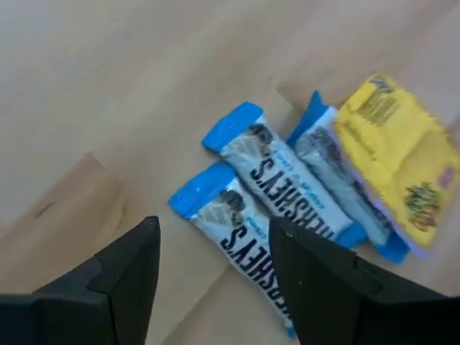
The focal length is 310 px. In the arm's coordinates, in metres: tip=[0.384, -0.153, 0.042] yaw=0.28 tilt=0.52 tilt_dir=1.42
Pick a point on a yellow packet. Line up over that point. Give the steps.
Yellow packet: pixel (405, 156)
Spot straight below the gripper: (193, 225)
Error right in the image ≈ 0.111 m
Error up in the image ≈ 0.035 m
Image right, in the arm's axes = (cos(yaw), sin(yaw)) = (cos(0.28), sin(0.28)) = (0.961, 0.276)
Image up, in the arm's axes = (-sin(yaw), cos(yaw)) = (-0.276, 0.961)
Move = error right * image right + error up * image up = 0.111 * (0.961, 0.276) + 0.035 * (-0.276, 0.961) = (0.097, 0.064) m
Target = tip + move = (0.384, -0.153) + (0.097, 0.064) = (0.481, -0.089) m
Distance to move = sqrt(0.097^2 + 0.064^2) = 0.116 m
Lined up to begin with (within 0.02 m)? 0.116 >= 0.02, so no
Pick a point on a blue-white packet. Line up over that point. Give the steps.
Blue-white packet: pixel (275, 175)
Spot straight below the gripper: (193, 225)
Error right in the image ≈ 0.039 m
Error up in the image ≈ 0.023 m
Image right, in the arm's axes = (cos(yaw), sin(yaw)) = (cos(0.28), sin(0.28)) = (0.961, 0.276)
Image up, in the arm's axes = (-sin(yaw), cos(yaw)) = (-0.276, 0.961)
Move = error right * image right + error up * image up = 0.039 * (0.961, 0.276) + 0.023 * (-0.276, 0.961) = (0.031, 0.033) m
Target = tip + move = (0.384, -0.153) + (0.031, 0.033) = (0.415, -0.120) m
Distance to move = sqrt(0.031^2 + 0.033^2) = 0.045 m
Lined up to begin with (within 0.02 m)? 0.045 >= 0.02, so no
